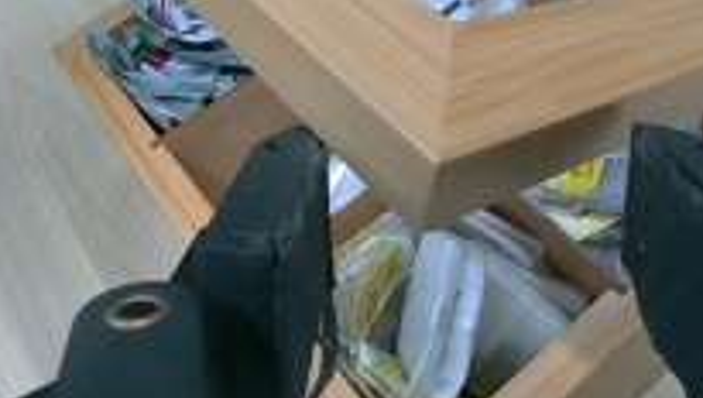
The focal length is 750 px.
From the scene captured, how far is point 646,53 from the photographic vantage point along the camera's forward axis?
0.408ft

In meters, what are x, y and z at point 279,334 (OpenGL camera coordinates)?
(-0.007, -0.013, -0.074)

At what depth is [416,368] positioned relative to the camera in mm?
190

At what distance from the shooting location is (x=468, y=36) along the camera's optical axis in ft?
0.367

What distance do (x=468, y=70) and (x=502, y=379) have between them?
13.5 centimetres

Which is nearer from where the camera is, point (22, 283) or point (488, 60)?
point (488, 60)

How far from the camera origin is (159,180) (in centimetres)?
24.7

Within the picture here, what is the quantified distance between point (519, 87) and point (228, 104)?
0.176 metres

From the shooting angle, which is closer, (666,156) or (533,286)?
(666,156)

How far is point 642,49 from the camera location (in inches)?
4.93

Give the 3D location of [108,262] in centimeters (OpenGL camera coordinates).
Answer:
(-10.2, -2.6, -33.0)

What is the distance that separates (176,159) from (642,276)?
0.648ft

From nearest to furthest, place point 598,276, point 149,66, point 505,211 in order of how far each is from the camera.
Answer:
point 598,276 → point 505,211 → point 149,66

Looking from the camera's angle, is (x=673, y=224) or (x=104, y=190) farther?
(x=104, y=190)

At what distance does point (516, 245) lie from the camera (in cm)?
21.4

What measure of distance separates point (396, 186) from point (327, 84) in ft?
0.053

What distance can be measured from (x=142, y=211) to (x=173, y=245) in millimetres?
27

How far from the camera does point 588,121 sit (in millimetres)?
100

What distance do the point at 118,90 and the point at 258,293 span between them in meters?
0.221

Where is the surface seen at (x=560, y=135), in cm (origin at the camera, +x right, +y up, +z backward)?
(2.8, 0.8, -9.6)

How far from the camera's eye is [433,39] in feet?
0.350

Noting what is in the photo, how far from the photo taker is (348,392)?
7.62 inches

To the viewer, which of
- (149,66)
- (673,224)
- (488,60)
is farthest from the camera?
(149,66)
